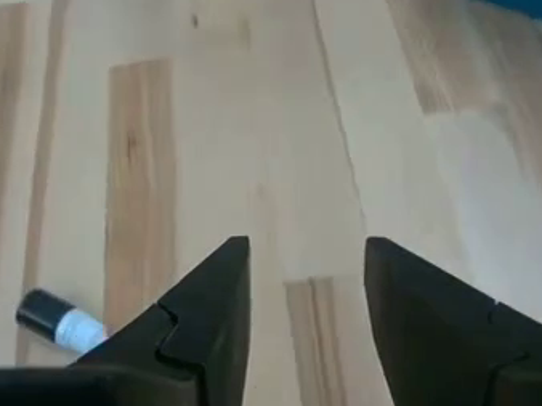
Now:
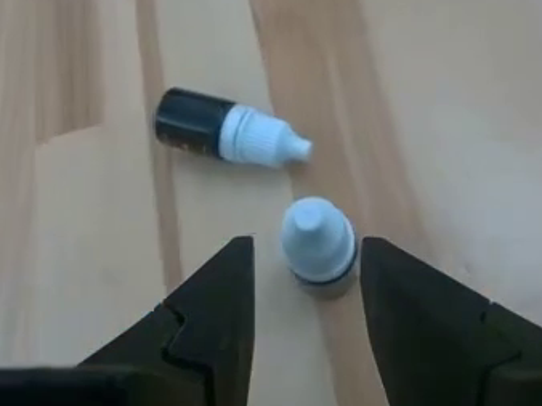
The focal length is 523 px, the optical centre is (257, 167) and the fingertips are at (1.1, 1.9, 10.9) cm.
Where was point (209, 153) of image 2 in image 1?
[50, 339]
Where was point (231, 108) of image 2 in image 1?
[68, 312]
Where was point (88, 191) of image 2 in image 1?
out of view
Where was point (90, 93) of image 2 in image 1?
out of view
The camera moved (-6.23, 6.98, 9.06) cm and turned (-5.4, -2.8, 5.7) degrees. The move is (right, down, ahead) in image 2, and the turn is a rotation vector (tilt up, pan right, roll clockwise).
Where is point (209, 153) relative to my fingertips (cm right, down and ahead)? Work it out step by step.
In image 1: (50, 339)
Lens distortion: small
Corrected for the turn = (50, 339) rotated by (5.4, 2.8, -5.7) degrees = (99, 301)
Disparity in y = 301 - 153 = 148 px
Pixels from centre = 301 - 167 = 134 px
Depth = (focal length * move down - pixels from centre * move ahead) / disparity = (523 * 6.98 - 134 * 9.06) / 148 = (3650.54 - 1214.04) / 148 = 2436.5 / 148 = 16.5 cm
Right of the camera = (x - centre x) * depth / focal length = (209 - 257) * 16.5 / 523 = -1.5 cm
Down from the camera = (y - centre y) * depth / focal length = (153 - 167) * 16.5 / 523 = -0.4 cm
Offset = (right, down, depth) - fingertips = (-1.5, -0.4, 16.5) - (1.1, 1.9, 10.9) = (-2.6, -2.3, 5.6) cm
Would closing now pinch that exact spot? no
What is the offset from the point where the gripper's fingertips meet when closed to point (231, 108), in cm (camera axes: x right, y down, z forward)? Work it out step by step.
In image 1: (68, 312)
Lens distortion: small
Corrected for the turn = (68, 312) rotated by (5.4, 2.8, -5.7) degrees = (113, 274)
Disparity in y = 274 - 108 = 166 px
Pixels from centre = 274 - 167 = 107 px
Depth = (focal length * move down - pixels from centre * move ahead) / disparity = (523 * 6.98 - 107 * 9.06) / 166 = (3650.54 - 969.42) / 166 = 2681.12 / 166 = 16.2 cm
Right of the camera = (x - centre x) * depth / focal length = (231 - 257) * 16.2 / 523 = -0.8 cm
Down from the camera = (y - centre y) * depth / focal length = (108 - 167) * 16.2 / 523 = -1.8 cm
Offset = (right, down, depth) - fingertips = (-0.8, -1.8, 16.2) - (1.1, 1.9, 10.9) = (-1.9, -3.7, 5.3) cm
Would closing now pinch that exact spot? no
